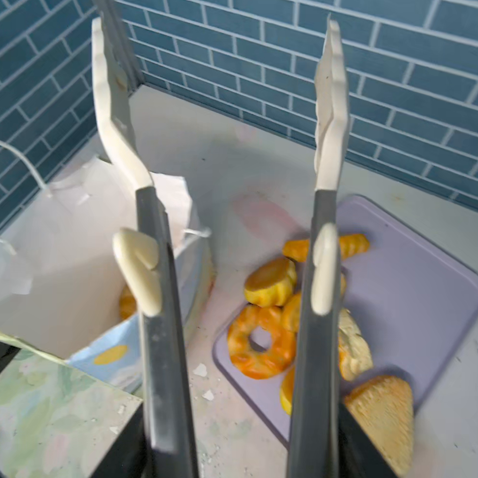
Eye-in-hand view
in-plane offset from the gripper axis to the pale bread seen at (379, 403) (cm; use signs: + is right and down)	[+18.8, +29.6]
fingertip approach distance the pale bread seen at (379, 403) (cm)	22.0
